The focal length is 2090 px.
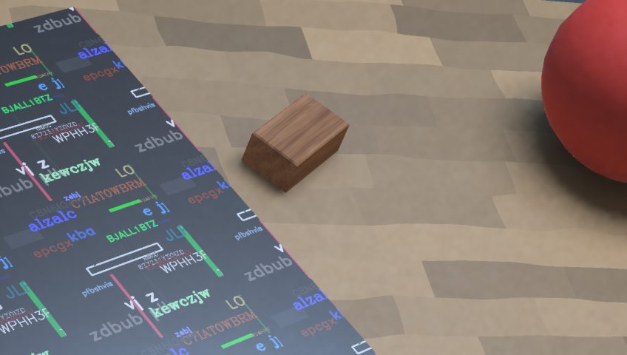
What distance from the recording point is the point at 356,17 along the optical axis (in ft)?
2.85

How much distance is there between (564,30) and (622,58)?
3.4 centimetres

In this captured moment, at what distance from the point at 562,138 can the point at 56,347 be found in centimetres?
26.0

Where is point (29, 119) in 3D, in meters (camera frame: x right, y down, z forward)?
(-0.098, -0.020, 0.719)

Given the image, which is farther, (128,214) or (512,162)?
(512,162)

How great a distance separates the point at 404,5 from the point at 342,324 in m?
0.23

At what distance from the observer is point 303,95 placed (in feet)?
2.62

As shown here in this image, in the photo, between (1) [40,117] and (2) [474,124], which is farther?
(2) [474,124]

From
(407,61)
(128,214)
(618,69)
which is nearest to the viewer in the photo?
(128,214)

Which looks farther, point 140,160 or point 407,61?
point 407,61

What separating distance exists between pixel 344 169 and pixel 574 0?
313 mm

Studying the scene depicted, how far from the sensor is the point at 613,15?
80.7cm

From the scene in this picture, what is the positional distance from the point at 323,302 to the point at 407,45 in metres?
0.19

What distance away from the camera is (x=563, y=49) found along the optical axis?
81.6 cm

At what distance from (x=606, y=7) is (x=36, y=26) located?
0.22 metres

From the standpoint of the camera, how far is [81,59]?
2.460ft

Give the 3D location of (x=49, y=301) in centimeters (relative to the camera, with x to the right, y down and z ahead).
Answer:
(-8.4, 3.9, 66.3)

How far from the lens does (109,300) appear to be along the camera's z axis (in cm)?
67.1

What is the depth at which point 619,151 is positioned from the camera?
0.81 metres

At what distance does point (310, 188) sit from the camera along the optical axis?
784 millimetres

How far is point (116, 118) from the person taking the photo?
733 mm

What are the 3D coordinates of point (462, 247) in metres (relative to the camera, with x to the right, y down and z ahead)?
(0.056, 0.026, 0.788)

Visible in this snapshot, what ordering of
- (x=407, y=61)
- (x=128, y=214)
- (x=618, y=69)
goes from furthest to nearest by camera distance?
1. (x=407, y=61)
2. (x=618, y=69)
3. (x=128, y=214)
